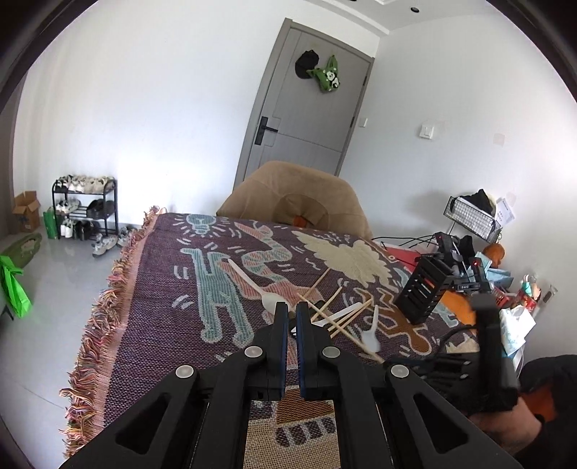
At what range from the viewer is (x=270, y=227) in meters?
0.606

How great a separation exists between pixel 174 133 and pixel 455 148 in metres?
1.839

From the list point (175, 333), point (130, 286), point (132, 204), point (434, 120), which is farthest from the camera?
point (132, 204)

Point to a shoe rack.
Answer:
[87, 205]

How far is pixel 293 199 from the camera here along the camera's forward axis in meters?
0.813

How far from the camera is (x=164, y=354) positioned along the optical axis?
20.6cm

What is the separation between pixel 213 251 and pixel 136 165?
61.29 inches

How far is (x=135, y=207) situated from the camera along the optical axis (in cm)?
151.2

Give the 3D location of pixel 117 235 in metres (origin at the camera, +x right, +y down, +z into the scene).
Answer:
(-1.385, -0.128, 1.377)

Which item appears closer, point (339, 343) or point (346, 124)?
point (339, 343)

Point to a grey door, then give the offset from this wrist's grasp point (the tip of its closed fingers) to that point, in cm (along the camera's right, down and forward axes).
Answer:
[307, 108], offset (13.4, -118.3, 138.8)

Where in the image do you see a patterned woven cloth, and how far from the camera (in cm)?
[170, 310], 25.9 cm

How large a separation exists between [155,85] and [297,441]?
1.950m

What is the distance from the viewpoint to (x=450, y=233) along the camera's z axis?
2.924ft

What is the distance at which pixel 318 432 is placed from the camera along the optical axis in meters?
0.174

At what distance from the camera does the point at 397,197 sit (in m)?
1.251

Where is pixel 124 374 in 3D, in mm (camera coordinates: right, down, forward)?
(-177, 131, 159)

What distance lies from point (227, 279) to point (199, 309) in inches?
3.46

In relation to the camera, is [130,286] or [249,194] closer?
[130,286]

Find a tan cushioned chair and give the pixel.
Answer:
[299, 194]

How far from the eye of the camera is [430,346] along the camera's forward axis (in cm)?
33.0
